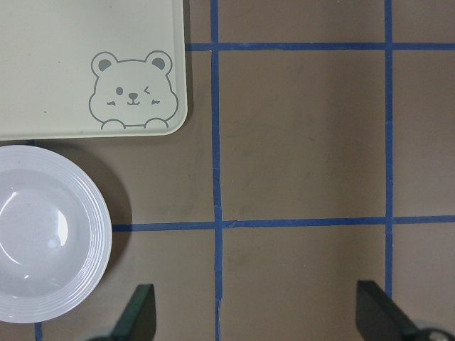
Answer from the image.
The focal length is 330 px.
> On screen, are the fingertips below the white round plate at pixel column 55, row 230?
yes
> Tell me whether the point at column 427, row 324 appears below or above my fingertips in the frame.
below
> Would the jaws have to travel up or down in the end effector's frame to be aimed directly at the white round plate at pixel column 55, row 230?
down
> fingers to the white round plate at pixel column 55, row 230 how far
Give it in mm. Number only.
367
